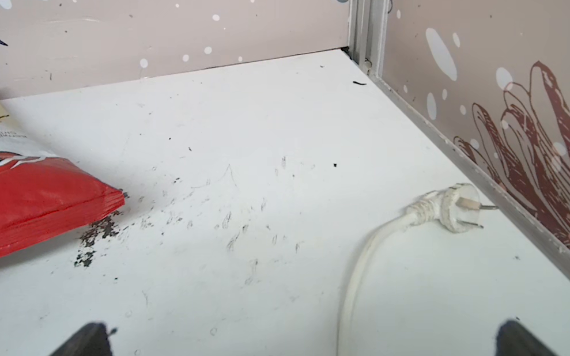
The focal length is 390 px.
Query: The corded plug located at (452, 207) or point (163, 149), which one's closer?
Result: The corded plug located at (452, 207).
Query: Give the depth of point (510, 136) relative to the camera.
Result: 0.335 m.
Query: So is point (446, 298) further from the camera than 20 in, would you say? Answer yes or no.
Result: No.
